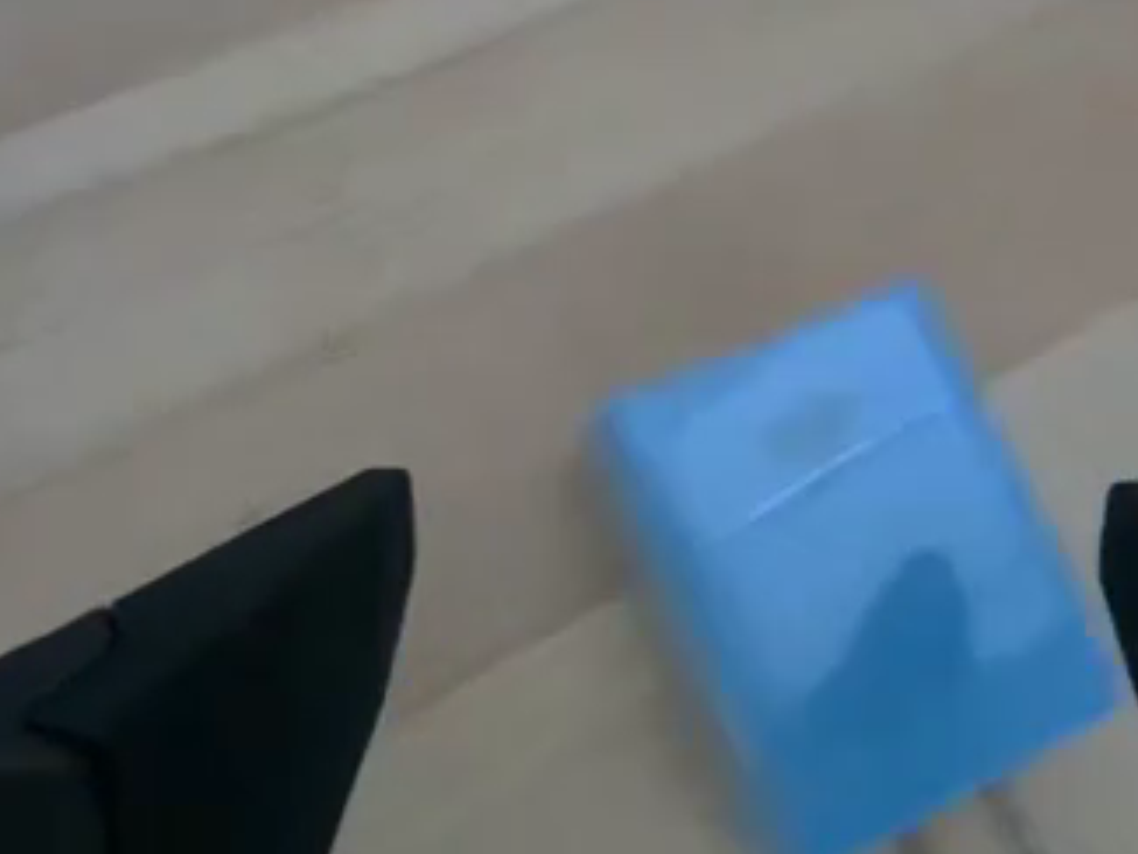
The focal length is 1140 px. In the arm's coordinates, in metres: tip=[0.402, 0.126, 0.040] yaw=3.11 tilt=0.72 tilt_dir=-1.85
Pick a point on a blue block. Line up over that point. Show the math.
Blue block: pixel (842, 537)
Spot straight below the gripper: (699, 555)
Gap right in the image ≈ 0.016 m
Gap up in the image ≈ 0.002 m
Image right, in the arm's axes = (cos(yaw), sin(yaw)) = (cos(3.11), sin(3.11)) = (-1.000, 0.032)
Image up, in the arm's axes = (-sin(yaw), cos(yaw)) = (-0.032, -1.000)
Move = gap right * image right + gap up * image up = 0.016 * (-1.000, 0.032) + 0.002 * (-0.032, -1.000) = (-0.016, -0.001) m
Target = tip + move = (0.402, 0.126) + (-0.016, -0.001) = (0.386, 0.125) m
Distance to move = sqrt((-0.016)^2 + (-0.001)^2) = 0.016 m
Already lined up (within 0.02 m)? 0.016 < 0.02, so yes
